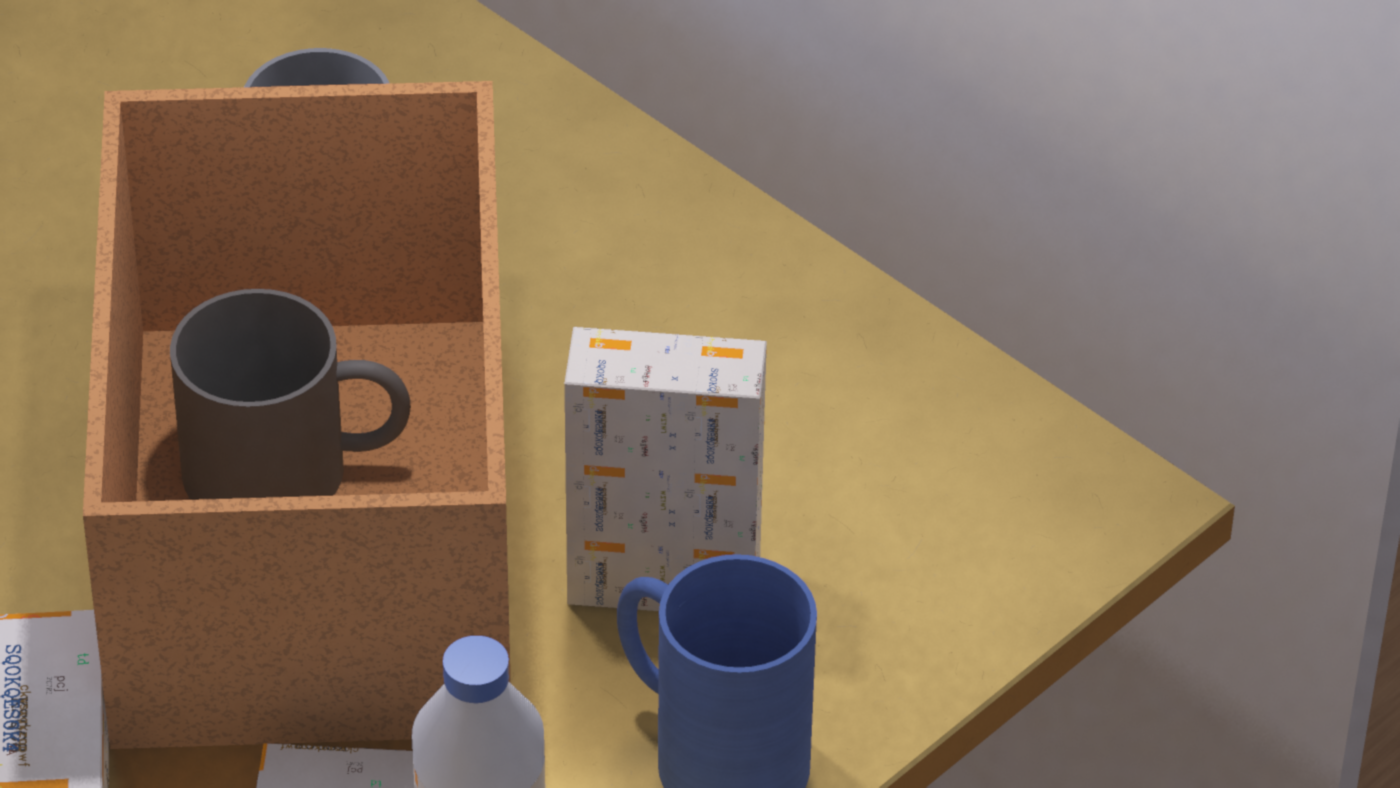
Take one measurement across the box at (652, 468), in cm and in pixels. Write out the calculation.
True size ~ 9.9 cm
Opposite edges: (565, 466), (762, 472)
Size in the image = sqrt((762 - 565)**2 + (472 - 466)**2) = 197 px
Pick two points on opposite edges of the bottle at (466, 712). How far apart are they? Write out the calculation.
True size ~ 5.5 cm
Opposite edges: (419, 712), (538, 712)
Size in the image = 538 - 419 = 119 px
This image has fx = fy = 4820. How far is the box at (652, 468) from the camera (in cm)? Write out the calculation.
Distance = focal length * true size / size in the image = 4820 * 9.9 / 197 = 242.2 cm
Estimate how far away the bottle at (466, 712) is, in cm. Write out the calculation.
Distance = focal length * true size / size in the image = 4820 * 5.5 / 119 = 222.8 cm
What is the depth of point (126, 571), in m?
2.307
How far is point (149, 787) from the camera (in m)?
2.382
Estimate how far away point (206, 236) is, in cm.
255.3
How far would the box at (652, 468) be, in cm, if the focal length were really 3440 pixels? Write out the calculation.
Distance = focal length * true size / size in the image = 3440 * 9.9 / 197 = 172.9 cm
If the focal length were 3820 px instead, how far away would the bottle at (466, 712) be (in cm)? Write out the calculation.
Distance = focal length * true size / size in the image = 3820 * 5.5 / 119 = 176.6 cm
